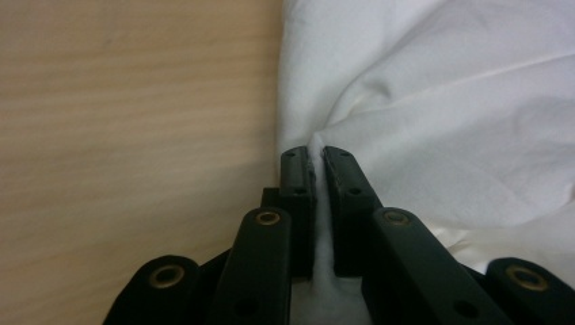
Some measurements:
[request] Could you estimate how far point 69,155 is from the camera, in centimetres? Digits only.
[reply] 12.8
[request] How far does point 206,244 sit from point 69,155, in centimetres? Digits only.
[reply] 7.2
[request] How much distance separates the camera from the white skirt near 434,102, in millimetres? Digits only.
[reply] 163
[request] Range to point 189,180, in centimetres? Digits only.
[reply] 13.2
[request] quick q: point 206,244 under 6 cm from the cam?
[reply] No.
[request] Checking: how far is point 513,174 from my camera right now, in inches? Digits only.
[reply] 6.0
